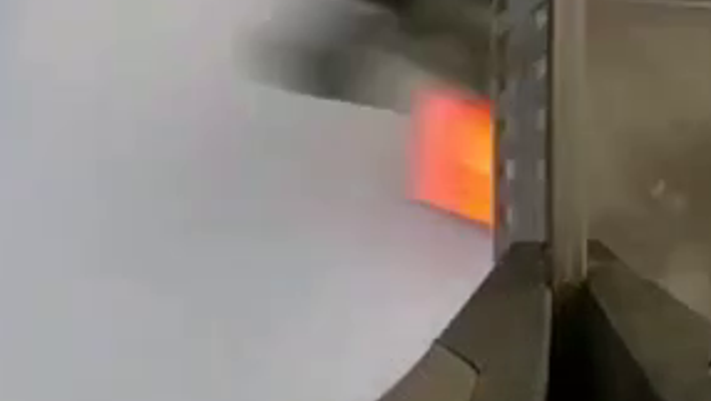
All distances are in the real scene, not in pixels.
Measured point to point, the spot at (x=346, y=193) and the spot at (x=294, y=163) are 0.031 m apart.
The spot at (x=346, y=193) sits 0.428 m from the camera.
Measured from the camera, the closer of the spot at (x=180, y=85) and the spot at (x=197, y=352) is the spot at (x=197, y=352).
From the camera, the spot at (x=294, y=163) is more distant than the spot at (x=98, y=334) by 0.081 m.
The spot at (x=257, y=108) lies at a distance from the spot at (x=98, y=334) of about 0.143 m.
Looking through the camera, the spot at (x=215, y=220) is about 0.386 m away.
